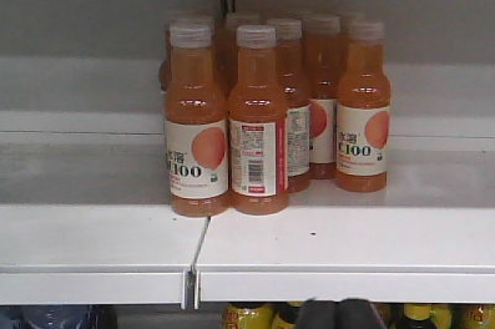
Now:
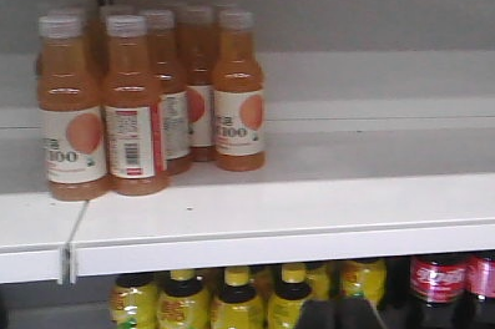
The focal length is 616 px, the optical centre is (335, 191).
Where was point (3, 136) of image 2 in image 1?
[125, 142]
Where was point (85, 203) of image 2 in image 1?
[206, 220]
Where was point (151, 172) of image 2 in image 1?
[273, 191]
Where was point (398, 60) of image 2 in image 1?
out of view
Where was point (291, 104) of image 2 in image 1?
[414, 119]
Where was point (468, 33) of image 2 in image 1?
out of view
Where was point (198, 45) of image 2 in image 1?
[326, 57]
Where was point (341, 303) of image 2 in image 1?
on the gripper
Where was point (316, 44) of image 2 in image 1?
[446, 56]
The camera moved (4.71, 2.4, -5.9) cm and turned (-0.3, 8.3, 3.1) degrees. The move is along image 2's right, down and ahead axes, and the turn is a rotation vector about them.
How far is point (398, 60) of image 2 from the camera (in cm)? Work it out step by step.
Same point in image 1: out of view, so can't triangulate
Estimated depth ≈ 95.6 cm
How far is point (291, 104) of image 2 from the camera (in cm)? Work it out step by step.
Same point in image 1: (414, 119)
Lens distortion: small
Without the rotation = (414, 119) rotated by (0.3, -8.3, -3.1) degrees = (320, 115)
Disparity in x = 320 - 291 = 29 px
Pixels from centre = 320 - 335 = -15 px
Depth = (focal length * move right - pixels from centre * move ahead) / disparity = (616 * 4.71 - (-15) * (-5.9)) / 29 = (2901.36 - 88.5) / 29 = 2812.86 / 29 = 97.0 cm
